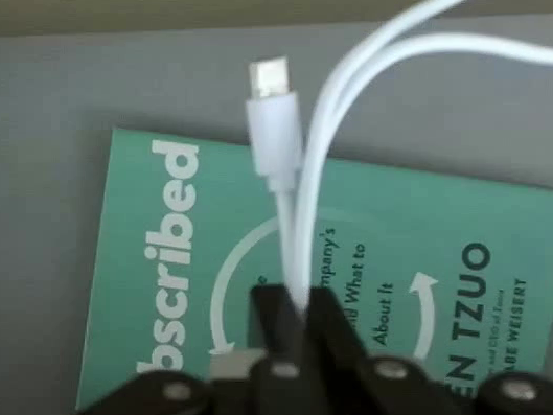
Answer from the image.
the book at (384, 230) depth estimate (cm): 39.4
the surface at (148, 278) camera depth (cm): 38.7
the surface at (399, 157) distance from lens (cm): 41.3
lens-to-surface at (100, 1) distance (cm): 32.8
